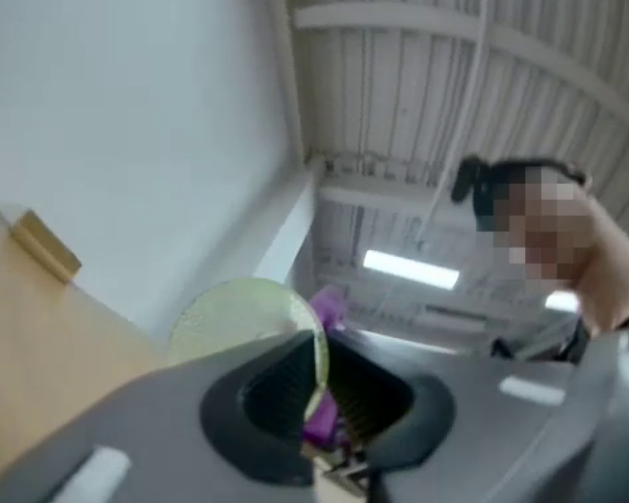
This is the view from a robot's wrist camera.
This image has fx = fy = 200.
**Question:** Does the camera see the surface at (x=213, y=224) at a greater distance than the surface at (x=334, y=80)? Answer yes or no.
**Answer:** No

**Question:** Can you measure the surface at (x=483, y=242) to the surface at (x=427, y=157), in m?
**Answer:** It comes to 1.5 m.

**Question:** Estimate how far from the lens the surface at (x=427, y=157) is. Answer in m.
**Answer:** That's 1.7 m.

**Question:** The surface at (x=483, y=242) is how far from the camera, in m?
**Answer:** Roughly 2.2 m.

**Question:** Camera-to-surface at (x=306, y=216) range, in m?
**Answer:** Estimated at 1.9 m.

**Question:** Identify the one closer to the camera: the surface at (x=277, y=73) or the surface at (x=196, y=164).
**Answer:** It looks like the surface at (x=196, y=164) is nearer.

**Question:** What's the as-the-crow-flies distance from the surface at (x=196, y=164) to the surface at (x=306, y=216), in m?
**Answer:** My estimate is 1.2 m.

